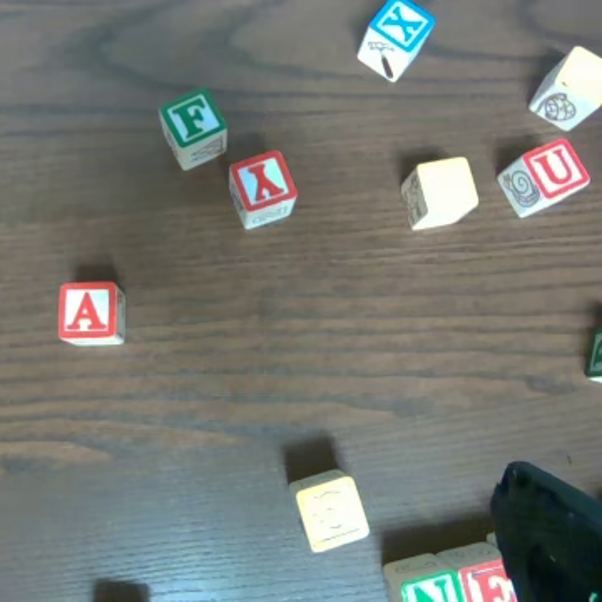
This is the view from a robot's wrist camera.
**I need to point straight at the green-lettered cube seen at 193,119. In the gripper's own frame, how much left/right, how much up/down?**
Go 2.0 centimetres left and 2.9 centimetres up.

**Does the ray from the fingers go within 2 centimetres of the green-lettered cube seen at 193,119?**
no

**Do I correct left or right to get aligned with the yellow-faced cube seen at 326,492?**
Right.

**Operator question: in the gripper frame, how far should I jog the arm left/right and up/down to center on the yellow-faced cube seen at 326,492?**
It's 5.0 centimetres right and 13.4 centimetres down.

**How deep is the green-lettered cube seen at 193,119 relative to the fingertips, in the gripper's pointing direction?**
It's 25.5 centimetres.

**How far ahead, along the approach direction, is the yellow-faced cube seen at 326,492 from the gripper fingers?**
Approximately 13.2 centimetres.

